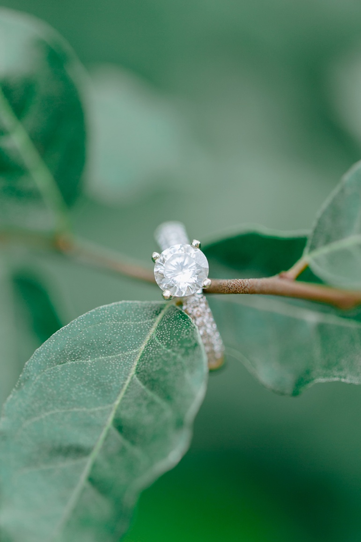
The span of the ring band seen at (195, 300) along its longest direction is 20 mm.
